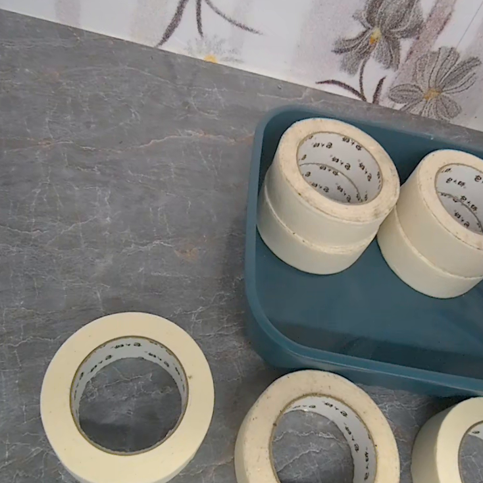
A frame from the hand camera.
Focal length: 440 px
(1) Set the gripper width for the roll @ x=127, y=335: how wide is it?
Solution: 11.5 cm
(2) i need the depth for the roll @ x=127, y=335
Solution: 32.2 cm
